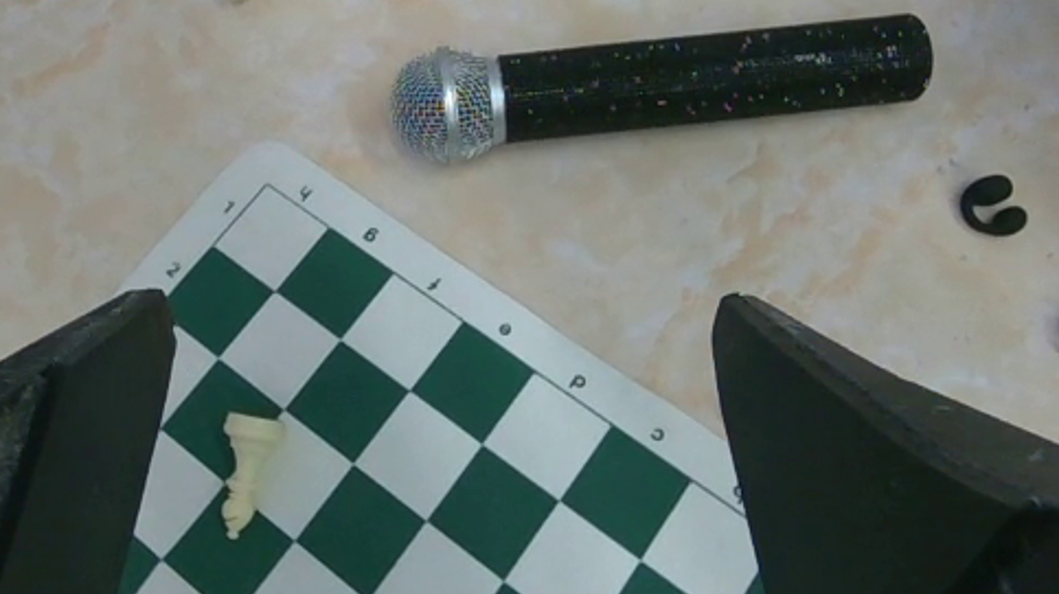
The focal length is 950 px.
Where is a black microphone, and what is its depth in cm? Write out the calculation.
Position in the image: (474, 101)
Endpoints: (392, 109), (930, 70)
Span in the image = √((930 − 392)² + (109 − 70)²) = 539 px
Real span ≈ 23.1 cm
Depth = focal length × real span / span in the image = 950 × 23.1 / 539 = 40.7 cm
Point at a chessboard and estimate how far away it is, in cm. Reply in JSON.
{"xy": [485, 570], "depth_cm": 36.1}
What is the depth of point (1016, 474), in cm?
7.9
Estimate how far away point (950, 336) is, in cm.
38.6
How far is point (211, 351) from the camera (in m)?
0.405
